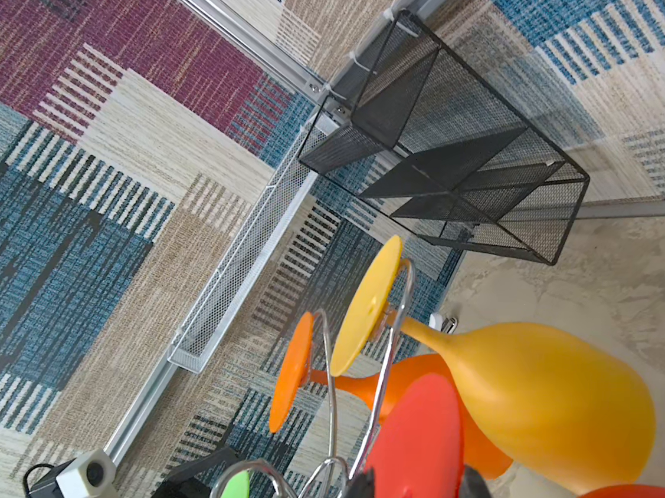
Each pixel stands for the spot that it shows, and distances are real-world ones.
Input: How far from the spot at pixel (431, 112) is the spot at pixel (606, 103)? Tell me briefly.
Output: roughly 11.1 inches
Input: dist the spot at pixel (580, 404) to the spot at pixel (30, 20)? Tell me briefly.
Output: Roughly 33.4 inches.
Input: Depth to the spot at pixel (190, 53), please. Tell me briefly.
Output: Close to 29.7 inches.
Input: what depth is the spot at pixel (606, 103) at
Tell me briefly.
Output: 15.8 inches, roughly.
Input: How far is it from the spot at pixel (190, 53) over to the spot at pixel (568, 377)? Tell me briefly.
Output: 30.1 inches
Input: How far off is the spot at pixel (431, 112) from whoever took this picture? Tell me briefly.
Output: Close to 25.2 inches.
